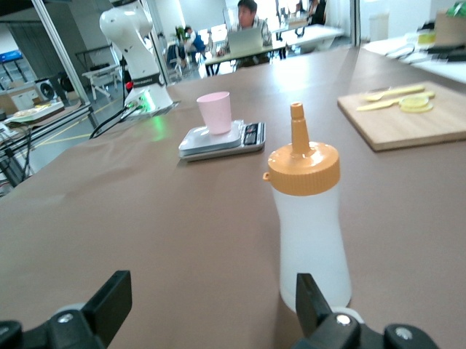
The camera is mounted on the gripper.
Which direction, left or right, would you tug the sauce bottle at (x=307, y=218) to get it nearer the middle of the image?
left
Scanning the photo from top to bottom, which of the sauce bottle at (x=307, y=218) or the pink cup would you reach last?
the sauce bottle
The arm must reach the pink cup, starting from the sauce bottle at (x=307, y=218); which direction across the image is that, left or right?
left
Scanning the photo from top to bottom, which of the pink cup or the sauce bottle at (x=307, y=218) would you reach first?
the pink cup
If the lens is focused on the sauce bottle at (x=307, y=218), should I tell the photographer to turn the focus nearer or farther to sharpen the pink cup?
farther
